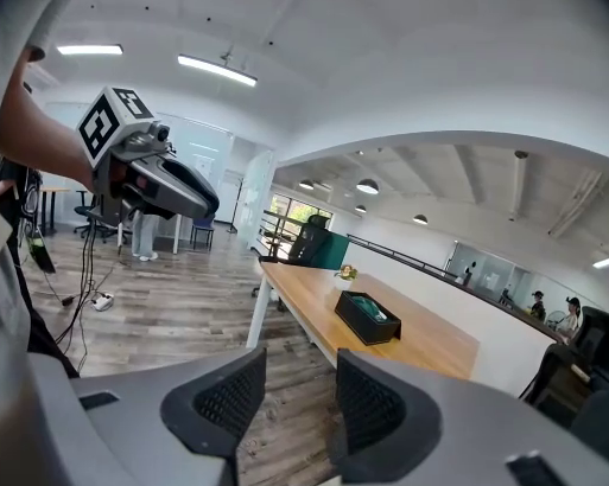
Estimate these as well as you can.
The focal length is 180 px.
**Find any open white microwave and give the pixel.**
No open white microwave in view, so I can't say.

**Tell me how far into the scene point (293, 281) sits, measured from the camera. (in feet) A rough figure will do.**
3 feet

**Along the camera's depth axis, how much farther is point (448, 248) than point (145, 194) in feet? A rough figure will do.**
17 feet

